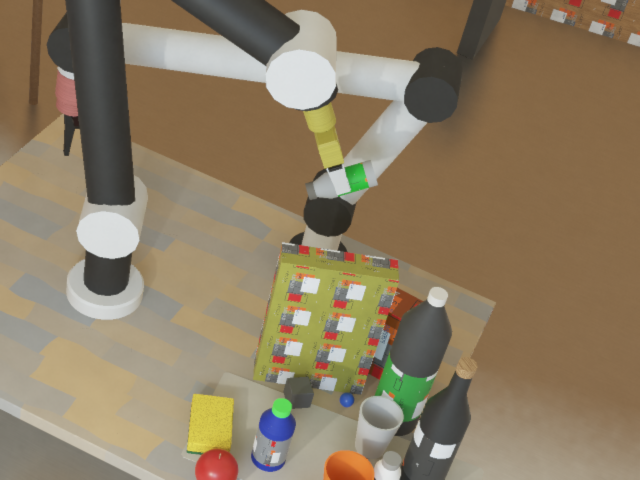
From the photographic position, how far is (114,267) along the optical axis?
2077 millimetres

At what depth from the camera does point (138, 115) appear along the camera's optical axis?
368.0 centimetres

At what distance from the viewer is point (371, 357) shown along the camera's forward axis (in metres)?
2.046

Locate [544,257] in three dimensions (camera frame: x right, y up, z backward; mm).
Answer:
(683, -53, -3553)

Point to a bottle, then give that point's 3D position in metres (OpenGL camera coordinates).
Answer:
(273, 436), at (-0.075, -0.316, -1.881)

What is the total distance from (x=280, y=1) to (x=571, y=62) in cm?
113.4

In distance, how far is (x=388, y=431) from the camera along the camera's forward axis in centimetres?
194.2

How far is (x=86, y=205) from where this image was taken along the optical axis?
2004 millimetres

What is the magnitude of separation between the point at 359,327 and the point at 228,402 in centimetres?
25.8

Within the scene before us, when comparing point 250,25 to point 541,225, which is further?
point 541,225

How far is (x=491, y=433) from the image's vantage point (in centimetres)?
297.9

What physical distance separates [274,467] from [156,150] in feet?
5.925

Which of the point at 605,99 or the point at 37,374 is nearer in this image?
the point at 37,374

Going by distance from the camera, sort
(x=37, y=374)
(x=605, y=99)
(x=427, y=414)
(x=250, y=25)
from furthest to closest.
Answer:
(x=605, y=99), (x=37, y=374), (x=427, y=414), (x=250, y=25)

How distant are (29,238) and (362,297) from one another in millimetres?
700

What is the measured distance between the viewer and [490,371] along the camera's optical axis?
3.144 metres

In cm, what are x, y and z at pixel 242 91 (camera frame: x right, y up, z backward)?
(-25.8, 49.4, -389.1)

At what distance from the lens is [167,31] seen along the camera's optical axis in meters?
2.073
